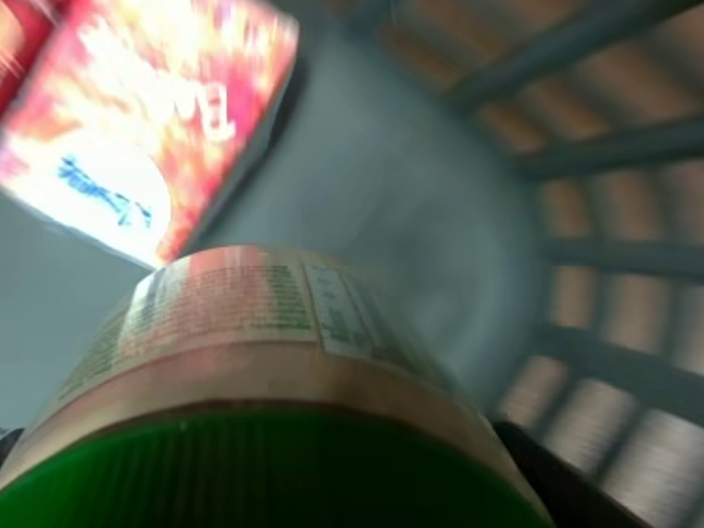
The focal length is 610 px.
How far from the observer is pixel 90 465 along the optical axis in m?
0.06

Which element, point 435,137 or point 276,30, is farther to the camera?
point 435,137

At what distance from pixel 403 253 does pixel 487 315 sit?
34mm

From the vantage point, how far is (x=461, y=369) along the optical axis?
0.667ft

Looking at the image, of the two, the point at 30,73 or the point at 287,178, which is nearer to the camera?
the point at 30,73

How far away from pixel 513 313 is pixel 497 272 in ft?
0.05

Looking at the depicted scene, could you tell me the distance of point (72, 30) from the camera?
15.6cm

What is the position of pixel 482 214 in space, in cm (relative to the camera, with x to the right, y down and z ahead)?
(4.0, -1.6, 19.7)

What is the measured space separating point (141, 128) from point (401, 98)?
0.08 metres

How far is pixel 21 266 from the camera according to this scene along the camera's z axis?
6.67 inches

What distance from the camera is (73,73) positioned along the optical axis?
157 millimetres

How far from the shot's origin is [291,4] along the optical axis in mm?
170

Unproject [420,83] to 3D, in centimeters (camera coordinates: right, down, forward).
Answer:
(1.9, -5.3, 18.0)

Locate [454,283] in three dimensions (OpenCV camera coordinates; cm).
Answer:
(3.2, 0.6, 20.0)

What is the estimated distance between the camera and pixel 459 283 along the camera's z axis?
0.658ft

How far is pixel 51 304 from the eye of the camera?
0.566 ft

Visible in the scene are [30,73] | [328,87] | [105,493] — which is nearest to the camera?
[105,493]

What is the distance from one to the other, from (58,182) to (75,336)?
0.05 m

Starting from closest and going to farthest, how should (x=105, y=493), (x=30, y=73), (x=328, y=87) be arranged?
(x=105, y=493), (x=30, y=73), (x=328, y=87)

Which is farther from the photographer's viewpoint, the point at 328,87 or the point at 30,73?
the point at 328,87

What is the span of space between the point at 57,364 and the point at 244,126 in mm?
91

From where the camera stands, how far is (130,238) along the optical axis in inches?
6.52
